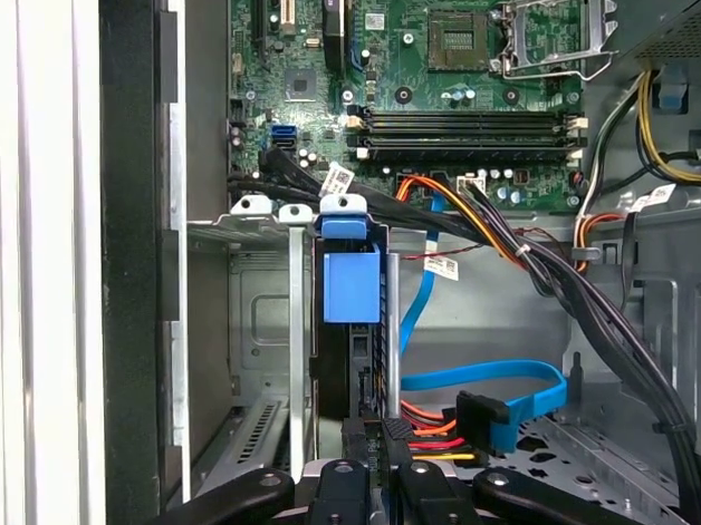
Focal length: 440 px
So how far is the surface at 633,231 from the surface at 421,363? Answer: 16.2 cm.
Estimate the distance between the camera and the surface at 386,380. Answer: 17.8 cm.
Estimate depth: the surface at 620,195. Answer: 32.1 cm.
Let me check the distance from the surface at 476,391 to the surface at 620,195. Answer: 17.8 cm.
